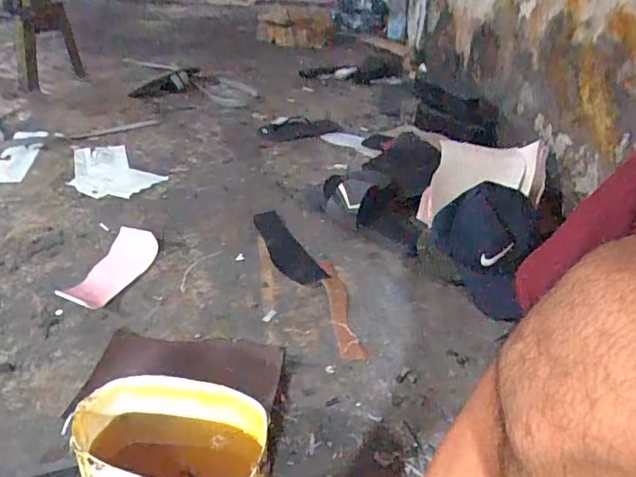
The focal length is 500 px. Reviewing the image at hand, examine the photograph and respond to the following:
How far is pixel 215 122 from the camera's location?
1457 millimetres

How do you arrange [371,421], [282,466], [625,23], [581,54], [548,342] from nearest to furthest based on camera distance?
[548,342] < [282,466] < [371,421] < [625,23] < [581,54]

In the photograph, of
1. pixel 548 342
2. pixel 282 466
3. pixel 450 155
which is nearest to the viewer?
pixel 548 342

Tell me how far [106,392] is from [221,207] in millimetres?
627

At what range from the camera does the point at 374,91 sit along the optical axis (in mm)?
1888

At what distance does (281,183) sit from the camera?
1230 mm

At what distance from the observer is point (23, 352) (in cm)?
74.3

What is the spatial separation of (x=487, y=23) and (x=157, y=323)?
1.34m

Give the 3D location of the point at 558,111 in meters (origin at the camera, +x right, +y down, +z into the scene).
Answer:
(0.557, -0.295, 1.175)

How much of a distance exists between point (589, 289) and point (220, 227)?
901 mm

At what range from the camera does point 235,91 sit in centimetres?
178.2

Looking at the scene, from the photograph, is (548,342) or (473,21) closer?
(548,342)

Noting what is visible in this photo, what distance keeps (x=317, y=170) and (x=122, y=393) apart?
86.6cm

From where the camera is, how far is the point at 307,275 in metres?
0.94

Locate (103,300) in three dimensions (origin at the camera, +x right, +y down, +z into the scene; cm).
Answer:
(-37.3, 10.7, 85.7)

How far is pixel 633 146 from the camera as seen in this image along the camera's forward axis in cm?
86.1

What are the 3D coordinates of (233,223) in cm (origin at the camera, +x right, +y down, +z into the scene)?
(-18.0, -3.2, 106.2)

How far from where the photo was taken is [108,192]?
1.10 metres

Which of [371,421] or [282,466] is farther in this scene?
[371,421]

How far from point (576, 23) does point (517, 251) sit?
522 mm

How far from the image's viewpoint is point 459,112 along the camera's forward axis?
5.810ft

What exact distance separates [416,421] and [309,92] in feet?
4.81

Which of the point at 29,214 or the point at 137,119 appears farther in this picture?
the point at 137,119
